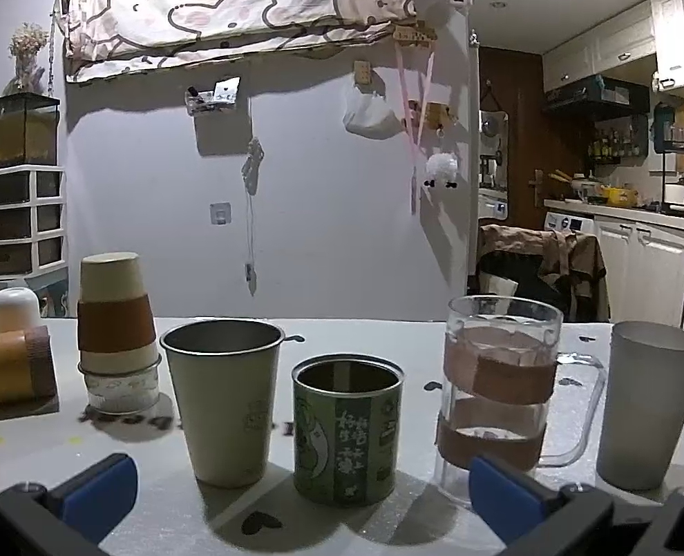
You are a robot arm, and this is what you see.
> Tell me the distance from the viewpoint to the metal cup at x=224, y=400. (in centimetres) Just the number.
30.5
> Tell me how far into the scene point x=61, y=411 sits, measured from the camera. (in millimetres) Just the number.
424
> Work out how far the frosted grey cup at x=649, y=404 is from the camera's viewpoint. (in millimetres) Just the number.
295
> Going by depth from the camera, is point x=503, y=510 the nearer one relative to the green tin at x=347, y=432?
yes
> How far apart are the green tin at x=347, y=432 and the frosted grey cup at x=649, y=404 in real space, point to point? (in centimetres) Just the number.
20.7
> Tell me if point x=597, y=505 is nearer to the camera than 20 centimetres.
yes
